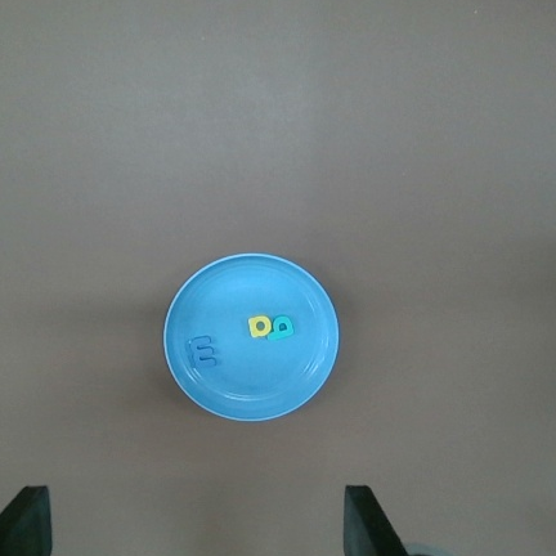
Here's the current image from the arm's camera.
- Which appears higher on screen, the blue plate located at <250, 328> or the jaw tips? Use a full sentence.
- The blue plate located at <250, 328> is higher in the picture.
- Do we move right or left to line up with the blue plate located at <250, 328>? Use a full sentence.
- The blue plate located at <250, 328> lies to the gripper's right.
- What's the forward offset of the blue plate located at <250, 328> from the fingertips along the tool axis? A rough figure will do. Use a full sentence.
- The fingertips would draw even with the blue plate located at <250, 328> after a forward move of 16 in.
